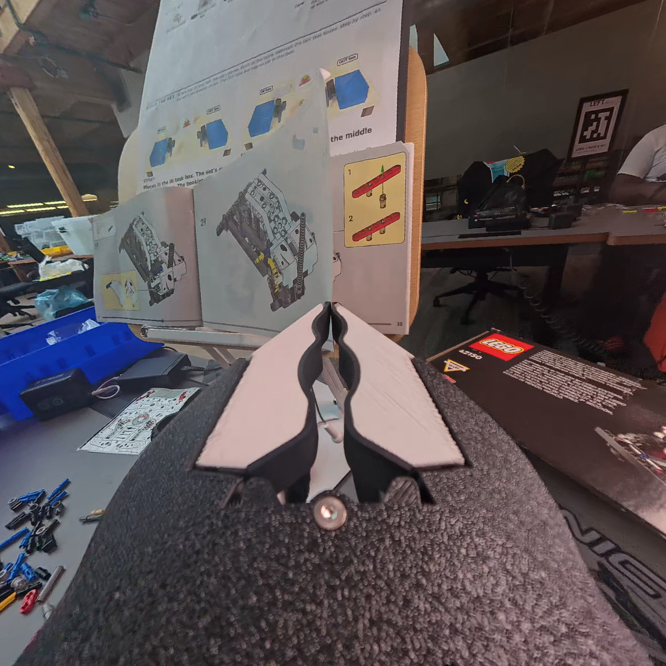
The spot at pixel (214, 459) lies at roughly 6.5 cm from the camera.
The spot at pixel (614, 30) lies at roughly 217.8 cm from the camera.
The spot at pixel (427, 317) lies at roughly 215.5 cm from the camera.
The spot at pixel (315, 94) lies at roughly 13.3 cm from the camera.
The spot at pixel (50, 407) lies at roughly 45.9 cm from the camera.
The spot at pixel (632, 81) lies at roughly 222.4 cm from the camera.
